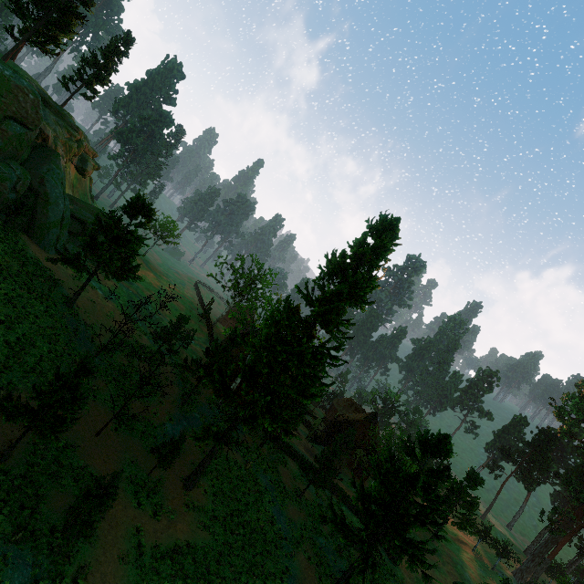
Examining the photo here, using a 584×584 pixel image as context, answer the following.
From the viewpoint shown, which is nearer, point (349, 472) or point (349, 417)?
point (349, 472)

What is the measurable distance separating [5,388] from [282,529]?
21679 millimetres

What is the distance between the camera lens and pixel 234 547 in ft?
65.1

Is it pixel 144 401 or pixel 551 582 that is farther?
pixel 551 582

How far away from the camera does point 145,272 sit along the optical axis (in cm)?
5509

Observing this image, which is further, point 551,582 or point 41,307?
point 551,582

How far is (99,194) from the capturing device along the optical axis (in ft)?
250

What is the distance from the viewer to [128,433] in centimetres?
2148

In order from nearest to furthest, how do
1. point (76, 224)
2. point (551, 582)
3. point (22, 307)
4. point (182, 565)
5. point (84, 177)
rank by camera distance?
point (182, 565)
point (22, 307)
point (76, 224)
point (84, 177)
point (551, 582)

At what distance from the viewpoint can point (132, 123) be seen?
73625 mm

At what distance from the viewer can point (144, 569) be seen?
15000mm

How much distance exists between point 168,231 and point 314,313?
1985 inches

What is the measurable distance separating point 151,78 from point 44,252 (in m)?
72.4

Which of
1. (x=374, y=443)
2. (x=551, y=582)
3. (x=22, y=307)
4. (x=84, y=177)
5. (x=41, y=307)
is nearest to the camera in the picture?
(x=22, y=307)

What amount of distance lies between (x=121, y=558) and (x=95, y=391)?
1121 cm

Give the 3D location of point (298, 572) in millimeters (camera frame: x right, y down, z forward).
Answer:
(493, 20210, 21031)

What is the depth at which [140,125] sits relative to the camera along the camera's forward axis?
74750mm

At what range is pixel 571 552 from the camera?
241 ft

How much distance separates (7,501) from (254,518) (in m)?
16.3

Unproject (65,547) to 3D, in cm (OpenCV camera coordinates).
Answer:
(-1022, 1154, 1316)

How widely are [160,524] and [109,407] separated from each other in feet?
29.3

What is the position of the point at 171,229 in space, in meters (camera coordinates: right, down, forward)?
(-25.35, -13.10, 61.22)

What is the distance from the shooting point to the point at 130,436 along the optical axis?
21469 mm
